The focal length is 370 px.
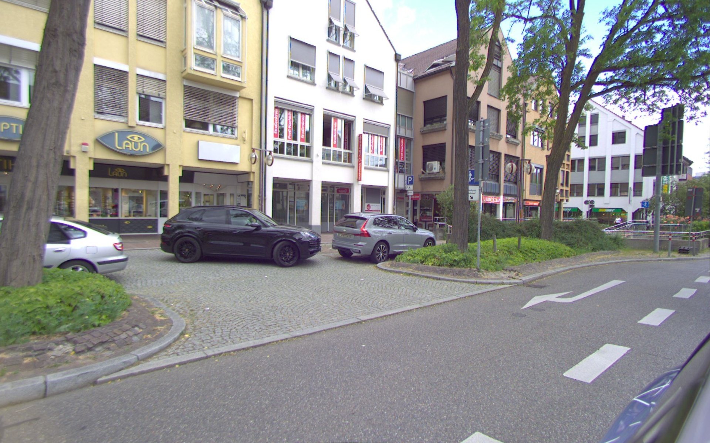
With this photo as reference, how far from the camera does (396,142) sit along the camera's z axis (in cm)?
2492

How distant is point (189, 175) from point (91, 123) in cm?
514

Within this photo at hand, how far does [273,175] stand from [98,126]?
772cm

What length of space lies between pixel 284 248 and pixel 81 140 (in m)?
9.40

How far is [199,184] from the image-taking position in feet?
63.2

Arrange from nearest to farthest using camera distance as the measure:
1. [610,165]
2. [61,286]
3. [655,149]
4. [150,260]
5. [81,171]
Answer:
[61,286] → [150,260] → [81,171] → [655,149] → [610,165]

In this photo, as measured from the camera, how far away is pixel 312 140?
20.7 meters

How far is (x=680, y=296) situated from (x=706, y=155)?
69859 mm

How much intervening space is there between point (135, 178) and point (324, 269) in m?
11.6

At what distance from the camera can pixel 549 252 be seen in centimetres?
1230

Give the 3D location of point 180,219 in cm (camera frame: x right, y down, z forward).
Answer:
(-505, 6, 1091)

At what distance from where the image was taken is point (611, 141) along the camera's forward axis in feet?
157

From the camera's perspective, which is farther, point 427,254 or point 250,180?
point 250,180

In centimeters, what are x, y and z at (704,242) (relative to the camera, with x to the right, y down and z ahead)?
(1677, 115, 1736)

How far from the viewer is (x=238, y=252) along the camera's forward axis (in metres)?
10.8

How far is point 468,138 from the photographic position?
10942 mm

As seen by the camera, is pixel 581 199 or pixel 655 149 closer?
pixel 655 149

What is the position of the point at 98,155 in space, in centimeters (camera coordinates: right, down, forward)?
(-977, -230, 1422)

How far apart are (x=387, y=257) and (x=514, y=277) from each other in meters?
5.01

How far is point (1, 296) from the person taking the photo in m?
4.12

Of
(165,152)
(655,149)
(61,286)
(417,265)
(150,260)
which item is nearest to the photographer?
(61,286)

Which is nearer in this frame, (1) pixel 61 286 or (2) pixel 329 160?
(1) pixel 61 286

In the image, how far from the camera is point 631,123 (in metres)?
46.4
